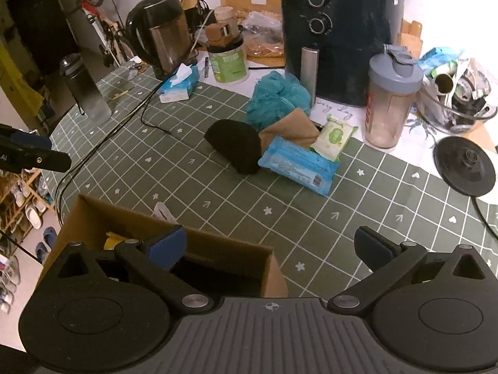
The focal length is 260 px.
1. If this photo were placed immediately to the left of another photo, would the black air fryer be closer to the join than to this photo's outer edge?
yes
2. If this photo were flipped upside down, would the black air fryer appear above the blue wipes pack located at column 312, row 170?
no
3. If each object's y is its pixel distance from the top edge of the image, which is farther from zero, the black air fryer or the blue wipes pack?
the blue wipes pack
